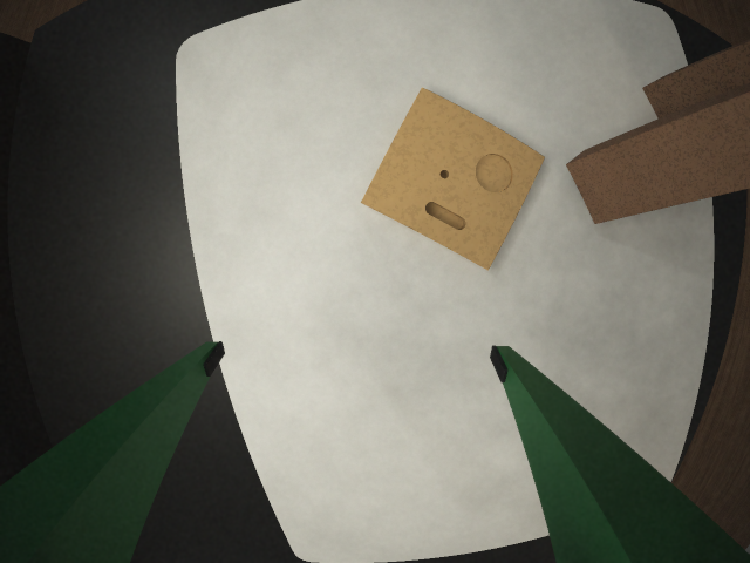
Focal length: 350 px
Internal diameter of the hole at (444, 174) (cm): 0.5
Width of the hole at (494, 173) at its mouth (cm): 2.3
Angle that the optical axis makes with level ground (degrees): 79
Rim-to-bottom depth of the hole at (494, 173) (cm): 0.3
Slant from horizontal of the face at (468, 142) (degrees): 0
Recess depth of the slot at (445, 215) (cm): 0.9
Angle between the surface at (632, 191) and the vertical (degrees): 26
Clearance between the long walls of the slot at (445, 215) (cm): 0.8
